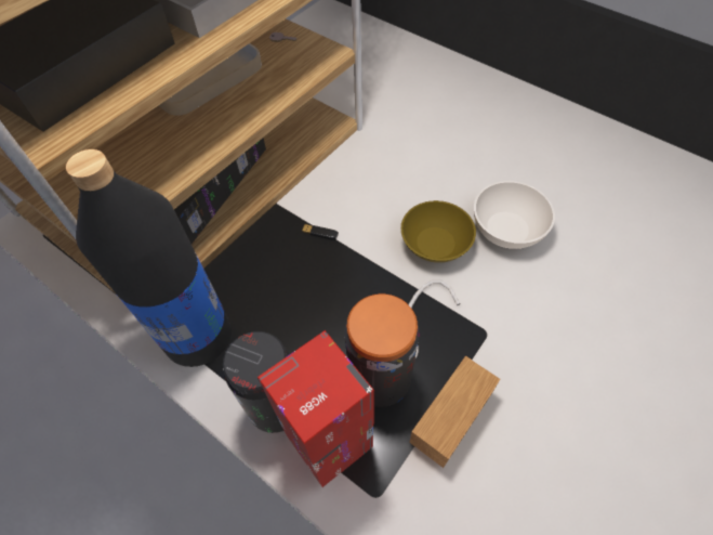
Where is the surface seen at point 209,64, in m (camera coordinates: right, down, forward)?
(-0.156, -0.215, 0.549)

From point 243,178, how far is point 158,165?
17.7 cm

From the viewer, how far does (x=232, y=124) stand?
67.6 centimetres

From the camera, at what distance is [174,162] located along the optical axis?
639mm

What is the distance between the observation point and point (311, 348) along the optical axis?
1.486 feet

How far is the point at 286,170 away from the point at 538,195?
38.3 cm

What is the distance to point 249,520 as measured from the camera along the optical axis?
1.254 m

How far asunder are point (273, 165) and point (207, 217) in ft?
0.462

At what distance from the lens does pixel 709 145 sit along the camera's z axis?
804mm

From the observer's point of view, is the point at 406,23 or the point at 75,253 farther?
the point at 406,23

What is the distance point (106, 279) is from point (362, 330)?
0.247 m

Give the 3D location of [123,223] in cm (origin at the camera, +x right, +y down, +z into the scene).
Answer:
(-19.7, -3.7, 43.8)

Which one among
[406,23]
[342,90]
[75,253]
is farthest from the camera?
[406,23]

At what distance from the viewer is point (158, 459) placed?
1.339 m

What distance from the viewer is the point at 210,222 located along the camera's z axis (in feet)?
2.473

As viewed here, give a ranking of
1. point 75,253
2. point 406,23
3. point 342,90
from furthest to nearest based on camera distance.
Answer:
1. point 406,23
2. point 342,90
3. point 75,253

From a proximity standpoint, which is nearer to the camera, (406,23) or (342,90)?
(342,90)

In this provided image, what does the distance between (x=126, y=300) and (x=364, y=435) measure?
10.78 inches

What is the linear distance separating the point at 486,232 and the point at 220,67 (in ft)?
1.453

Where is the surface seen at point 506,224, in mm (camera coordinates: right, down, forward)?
(222, -63, 753)

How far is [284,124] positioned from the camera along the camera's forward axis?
0.866m

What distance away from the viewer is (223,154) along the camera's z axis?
0.646 metres
